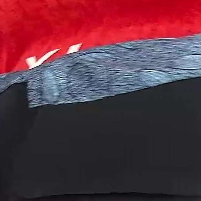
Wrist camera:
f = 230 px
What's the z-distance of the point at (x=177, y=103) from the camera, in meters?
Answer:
0.168 meters
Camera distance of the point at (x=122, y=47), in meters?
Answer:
0.227 meters
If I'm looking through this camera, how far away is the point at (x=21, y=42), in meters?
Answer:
0.357 meters
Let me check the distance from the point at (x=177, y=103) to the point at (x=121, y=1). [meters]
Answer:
0.169 meters
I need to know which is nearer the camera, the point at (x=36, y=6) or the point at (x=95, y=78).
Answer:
the point at (x=95, y=78)
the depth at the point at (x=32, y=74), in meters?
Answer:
0.253 meters
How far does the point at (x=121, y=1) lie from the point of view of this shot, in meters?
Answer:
0.273 meters
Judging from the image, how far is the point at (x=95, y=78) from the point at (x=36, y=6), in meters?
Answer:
0.163 meters
